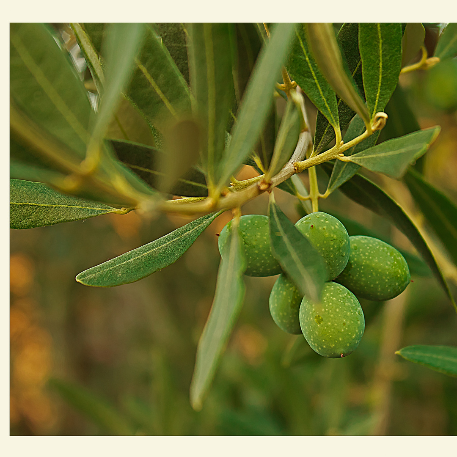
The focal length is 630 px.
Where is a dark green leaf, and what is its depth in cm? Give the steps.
Pixel: (219, 318)
Edge pixels: (195, 410), (238, 232)
Apparent size = √((238 − 195)² + (410 − 232)²) = 183 px
True size ≈ 4.1 cm
Distance from the camera = focal length × true size / apparent size = 630 × 4.1 / 183 = 14.1 cm
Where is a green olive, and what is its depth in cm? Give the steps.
Pixel: (332, 321)
Edge pixels: (331, 282), (334, 358)
Apparent size = √((334 − 331)² + (358 − 282)²) = 76 px
True size ≈ 2.2 cm
Distance from the camera = focal length × true size / apparent size = 630 × 2.2 / 76 = 18.2 cm
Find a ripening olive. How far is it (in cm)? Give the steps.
Pixel: (374, 269)
Edge pixels: (350, 255), (405, 287)
Apparent size = √((405 − 350)² + (287 − 255)²) = 64 px
True size ≈ 2.0 cm
Distance from the camera = focal length × true size / apparent size = 630 × 2.0 / 64 = 19.7 cm
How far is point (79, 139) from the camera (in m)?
0.134
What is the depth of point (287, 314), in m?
0.193
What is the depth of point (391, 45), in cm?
17.1
